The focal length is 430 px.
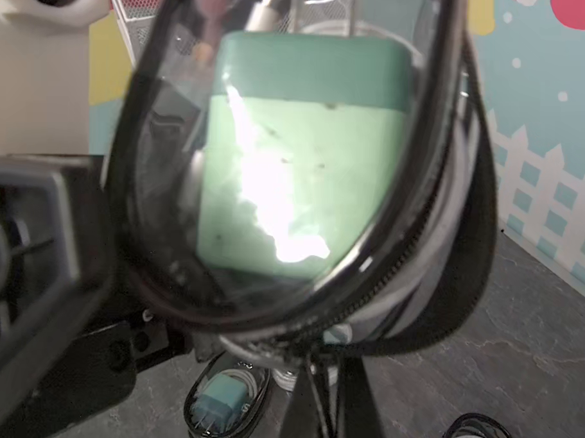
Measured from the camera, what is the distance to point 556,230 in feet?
2.117

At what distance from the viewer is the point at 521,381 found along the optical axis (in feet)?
1.728

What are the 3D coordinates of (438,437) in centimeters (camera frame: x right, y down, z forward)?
(16.2, 21.6, 49.7)

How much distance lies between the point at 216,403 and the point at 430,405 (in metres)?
0.240

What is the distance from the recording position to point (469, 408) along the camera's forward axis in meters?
0.513

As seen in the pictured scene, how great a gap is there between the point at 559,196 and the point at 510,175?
8.7cm

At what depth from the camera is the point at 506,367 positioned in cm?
53.8

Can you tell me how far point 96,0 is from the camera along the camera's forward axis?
134mm

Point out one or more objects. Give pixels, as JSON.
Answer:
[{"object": "teal-green plug adapter", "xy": [298, 152]}]

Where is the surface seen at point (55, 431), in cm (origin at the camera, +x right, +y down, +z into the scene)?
(-5.2, 4.3, 11.0)

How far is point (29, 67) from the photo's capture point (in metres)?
0.131

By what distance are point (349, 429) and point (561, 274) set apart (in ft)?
2.232

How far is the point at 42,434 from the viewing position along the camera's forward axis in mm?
106

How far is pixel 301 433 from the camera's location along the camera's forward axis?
82 mm
